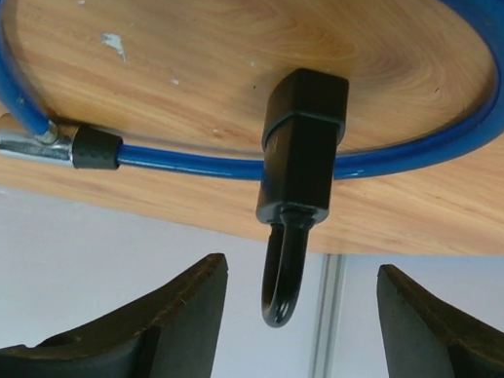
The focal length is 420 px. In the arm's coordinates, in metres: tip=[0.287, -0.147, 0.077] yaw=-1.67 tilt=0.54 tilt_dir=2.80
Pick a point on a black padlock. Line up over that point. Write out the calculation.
Black padlock: at (308, 98)
Going straight down, the gripper lands at: (300, 263)
Offset right in the picture ≈ -0.006 m
Offset up in the picture ≈ 0.018 m
Picture right, in the arm's axes = (cos(yaw), sin(yaw)) = (cos(-1.67), sin(-1.67)) = (-0.099, -0.995)
Picture up, in the arm's axes = (-sin(yaw), cos(yaw)) = (0.995, -0.099)
Move = offset right × picture right + offset up × picture up = -0.006 × (-0.099, -0.995) + 0.018 × (0.995, -0.099) = (0.019, 0.004) m
Target = tip + move = (0.287, -0.147) + (0.019, 0.004) = (0.306, -0.143) m
Distance to move = √(0.019² + 0.004²) = 0.019 m
Lined up before the move (within 0.02 m)? 0.019 < 0.02, so yes
